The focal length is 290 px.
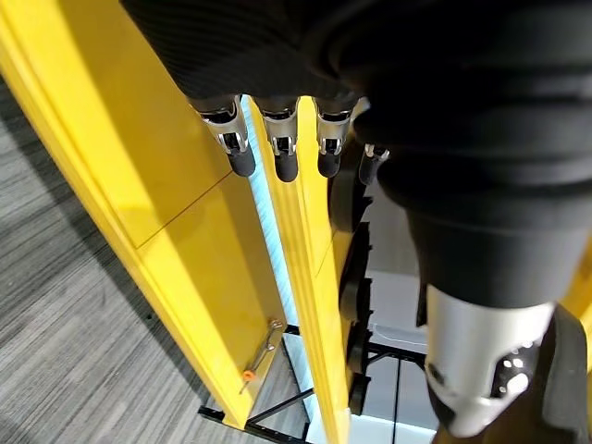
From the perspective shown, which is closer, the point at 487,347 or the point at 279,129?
the point at 487,347

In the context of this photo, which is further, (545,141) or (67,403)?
(67,403)

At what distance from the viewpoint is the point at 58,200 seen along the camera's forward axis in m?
0.583

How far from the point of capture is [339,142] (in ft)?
0.534

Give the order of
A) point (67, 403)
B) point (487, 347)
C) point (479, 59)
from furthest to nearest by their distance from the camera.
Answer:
point (67, 403) → point (487, 347) → point (479, 59)

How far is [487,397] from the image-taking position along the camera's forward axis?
0.240 feet

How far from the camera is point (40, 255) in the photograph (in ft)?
1.839

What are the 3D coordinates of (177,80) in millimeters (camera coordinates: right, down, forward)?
(-36, -46, 84)

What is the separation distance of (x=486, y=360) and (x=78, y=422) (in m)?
0.887

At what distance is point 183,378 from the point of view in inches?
37.81

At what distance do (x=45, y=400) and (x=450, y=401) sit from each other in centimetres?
81.1

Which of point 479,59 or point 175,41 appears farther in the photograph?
point 175,41

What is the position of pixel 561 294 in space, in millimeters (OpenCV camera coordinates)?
(52, 11, 59)

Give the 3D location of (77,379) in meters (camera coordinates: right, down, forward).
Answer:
(-0.497, 0.312, 0.640)

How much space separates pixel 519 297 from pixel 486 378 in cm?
2.6

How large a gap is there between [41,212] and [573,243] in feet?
2.459

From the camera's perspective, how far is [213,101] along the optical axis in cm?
10.0

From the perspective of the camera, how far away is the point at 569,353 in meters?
0.173

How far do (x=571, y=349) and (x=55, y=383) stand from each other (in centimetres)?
83.5

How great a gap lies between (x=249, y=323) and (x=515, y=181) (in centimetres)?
84.6

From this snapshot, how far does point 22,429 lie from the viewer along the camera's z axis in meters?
0.551

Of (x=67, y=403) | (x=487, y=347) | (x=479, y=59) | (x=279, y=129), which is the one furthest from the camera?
(x=67, y=403)

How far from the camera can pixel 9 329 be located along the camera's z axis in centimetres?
52.5
